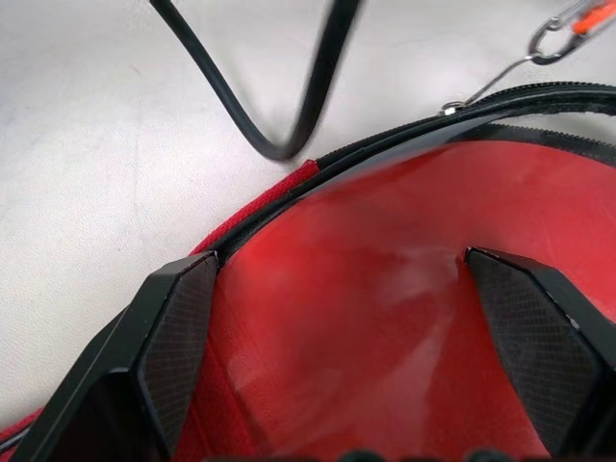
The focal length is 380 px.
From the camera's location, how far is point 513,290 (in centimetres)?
8.1

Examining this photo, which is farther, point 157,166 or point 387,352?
point 157,166

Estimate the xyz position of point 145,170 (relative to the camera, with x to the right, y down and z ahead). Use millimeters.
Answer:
(-53, -20, 127)

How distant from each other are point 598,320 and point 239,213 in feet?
0.270

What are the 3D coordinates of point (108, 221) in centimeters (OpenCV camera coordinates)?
(-6.1, -0.3, 11.9)

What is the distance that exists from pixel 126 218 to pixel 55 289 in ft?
0.093

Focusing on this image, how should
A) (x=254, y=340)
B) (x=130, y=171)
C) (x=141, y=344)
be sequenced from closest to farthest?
(x=141, y=344)
(x=254, y=340)
(x=130, y=171)

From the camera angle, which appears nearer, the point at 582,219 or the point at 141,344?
the point at 141,344

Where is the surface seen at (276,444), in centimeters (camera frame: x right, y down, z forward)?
(-0.6, 4.7, 8.3)

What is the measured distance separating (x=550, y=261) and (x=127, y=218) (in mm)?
125

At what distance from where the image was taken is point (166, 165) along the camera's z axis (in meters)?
0.128

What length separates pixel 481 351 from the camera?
9.2cm

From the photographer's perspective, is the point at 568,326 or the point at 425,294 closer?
the point at 568,326

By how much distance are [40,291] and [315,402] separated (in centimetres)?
8.4

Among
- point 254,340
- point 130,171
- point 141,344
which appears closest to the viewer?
point 141,344

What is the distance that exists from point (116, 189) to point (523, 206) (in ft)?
0.411

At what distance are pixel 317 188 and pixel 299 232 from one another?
0.55 inches

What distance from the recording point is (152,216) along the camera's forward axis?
0.394 feet

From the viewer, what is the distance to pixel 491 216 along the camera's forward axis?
0.350 ft

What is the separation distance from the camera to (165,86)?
0.142 meters

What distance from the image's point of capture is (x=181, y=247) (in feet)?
0.380

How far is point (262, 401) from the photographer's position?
0.087 m

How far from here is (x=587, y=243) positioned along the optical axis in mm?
104
